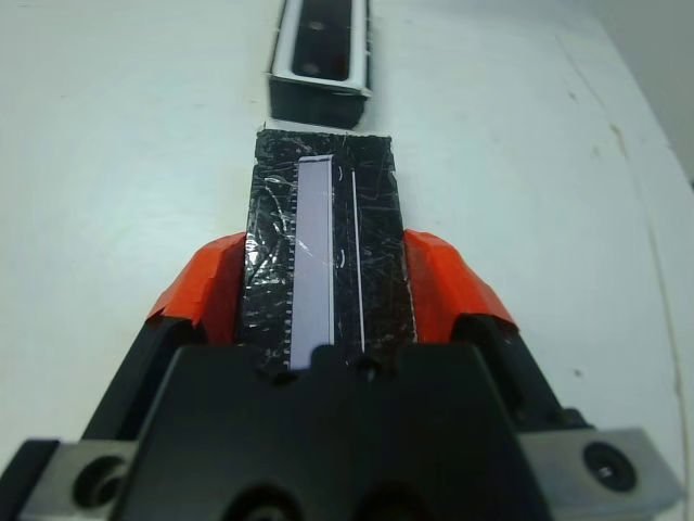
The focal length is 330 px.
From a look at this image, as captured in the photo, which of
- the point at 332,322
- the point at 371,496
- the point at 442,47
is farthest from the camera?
the point at 442,47

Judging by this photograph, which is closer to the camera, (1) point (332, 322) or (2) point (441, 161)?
(1) point (332, 322)

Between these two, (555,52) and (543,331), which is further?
(555,52)

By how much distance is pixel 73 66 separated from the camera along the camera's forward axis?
0.178 metres

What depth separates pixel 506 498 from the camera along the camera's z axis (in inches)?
1.59

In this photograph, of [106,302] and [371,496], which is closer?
[371,496]

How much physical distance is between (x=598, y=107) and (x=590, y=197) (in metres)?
0.078

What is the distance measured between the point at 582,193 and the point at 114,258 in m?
0.224

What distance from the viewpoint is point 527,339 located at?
13.1cm

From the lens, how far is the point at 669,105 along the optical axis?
205mm

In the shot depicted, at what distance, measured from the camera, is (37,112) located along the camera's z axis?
163 millimetres

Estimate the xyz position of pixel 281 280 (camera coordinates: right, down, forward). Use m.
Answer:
(-0.015, 0.002, 0.107)

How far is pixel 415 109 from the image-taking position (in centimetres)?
18.4

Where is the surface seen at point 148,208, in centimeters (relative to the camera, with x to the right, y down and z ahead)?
(-7.9, -2.9, 14.3)

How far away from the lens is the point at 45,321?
0.394 ft

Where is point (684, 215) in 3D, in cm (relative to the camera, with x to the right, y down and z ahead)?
(19.1, -3.1, 16.7)

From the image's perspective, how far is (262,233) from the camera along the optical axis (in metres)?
0.115

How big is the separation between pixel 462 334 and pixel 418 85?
0.170m

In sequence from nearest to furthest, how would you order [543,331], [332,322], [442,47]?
[332,322], [543,331], [442,47]

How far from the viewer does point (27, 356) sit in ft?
0.376

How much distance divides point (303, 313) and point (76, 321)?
3.49 inches

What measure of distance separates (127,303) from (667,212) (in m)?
0.264

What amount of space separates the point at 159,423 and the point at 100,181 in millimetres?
142
